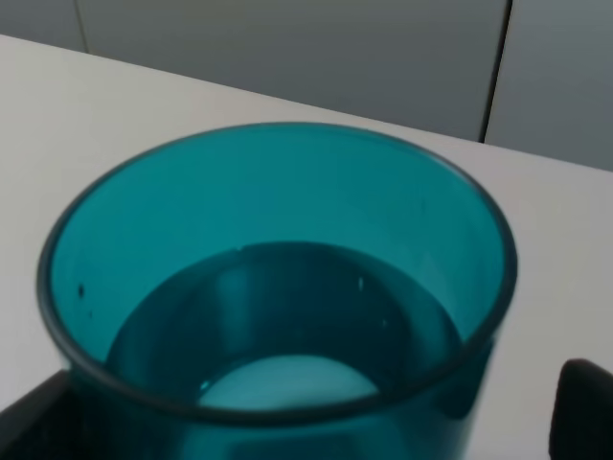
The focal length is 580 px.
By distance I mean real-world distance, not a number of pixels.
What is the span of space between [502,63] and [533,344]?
27.1 centimetres

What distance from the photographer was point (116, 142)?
0.920ft

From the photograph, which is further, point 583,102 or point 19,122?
point 583,102

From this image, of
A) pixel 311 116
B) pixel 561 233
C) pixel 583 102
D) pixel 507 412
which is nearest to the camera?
pixel 507 412

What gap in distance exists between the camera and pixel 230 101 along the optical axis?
12.29 inches

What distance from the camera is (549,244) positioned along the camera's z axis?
0.23 m

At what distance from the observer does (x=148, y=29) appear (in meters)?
0.49

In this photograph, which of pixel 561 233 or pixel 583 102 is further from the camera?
pixel 583 102

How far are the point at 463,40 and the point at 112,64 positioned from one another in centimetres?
23.3

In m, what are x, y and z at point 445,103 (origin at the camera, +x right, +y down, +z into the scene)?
(0.103, -0.096, 0.439)

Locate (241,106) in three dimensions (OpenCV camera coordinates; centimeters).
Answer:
(-3.5, -6.6, 30.8)

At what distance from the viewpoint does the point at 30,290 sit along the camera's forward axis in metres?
0.20

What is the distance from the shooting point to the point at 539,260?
21.9cm

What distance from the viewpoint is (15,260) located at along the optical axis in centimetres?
21.6

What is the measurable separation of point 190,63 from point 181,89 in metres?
0.19

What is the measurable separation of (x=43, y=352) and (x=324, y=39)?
332 mm

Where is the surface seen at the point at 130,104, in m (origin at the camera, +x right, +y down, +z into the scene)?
(-0.094, -0.066, 0.309)

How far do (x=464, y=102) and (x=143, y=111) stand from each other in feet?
0.79

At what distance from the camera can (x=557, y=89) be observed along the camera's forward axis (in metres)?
0.40

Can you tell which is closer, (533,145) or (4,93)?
(4,93)

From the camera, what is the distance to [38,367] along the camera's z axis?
0.18 meters

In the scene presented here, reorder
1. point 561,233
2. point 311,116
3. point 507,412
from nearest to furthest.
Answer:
point 507,412 → point 561,233 → point 311,116

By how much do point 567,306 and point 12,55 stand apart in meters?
0.34
